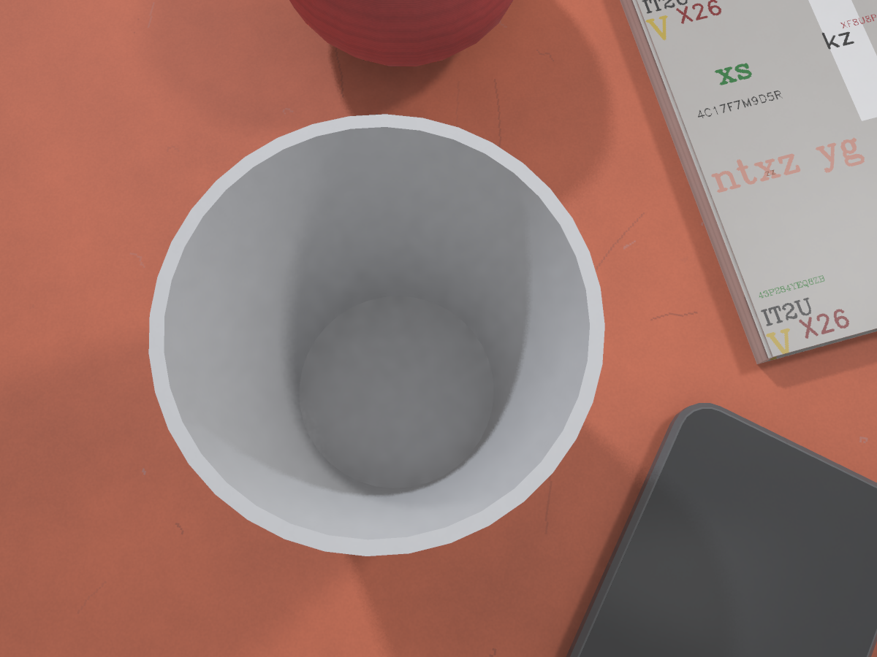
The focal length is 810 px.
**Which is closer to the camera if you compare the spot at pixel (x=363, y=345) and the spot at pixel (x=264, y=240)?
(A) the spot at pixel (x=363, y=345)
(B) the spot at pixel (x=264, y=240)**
B

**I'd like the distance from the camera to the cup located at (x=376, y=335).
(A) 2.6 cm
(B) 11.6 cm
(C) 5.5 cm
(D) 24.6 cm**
D

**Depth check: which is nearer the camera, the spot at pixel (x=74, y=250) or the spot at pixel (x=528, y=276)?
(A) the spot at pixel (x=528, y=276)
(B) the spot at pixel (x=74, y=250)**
A

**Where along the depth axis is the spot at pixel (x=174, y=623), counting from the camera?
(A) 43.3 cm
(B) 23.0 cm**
B

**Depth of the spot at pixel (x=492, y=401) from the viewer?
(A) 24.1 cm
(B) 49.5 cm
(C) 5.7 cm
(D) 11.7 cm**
A

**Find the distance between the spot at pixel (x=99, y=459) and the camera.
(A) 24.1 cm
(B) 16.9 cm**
A

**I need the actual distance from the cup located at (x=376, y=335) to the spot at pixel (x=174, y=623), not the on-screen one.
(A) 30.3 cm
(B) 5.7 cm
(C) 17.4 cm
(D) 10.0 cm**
D

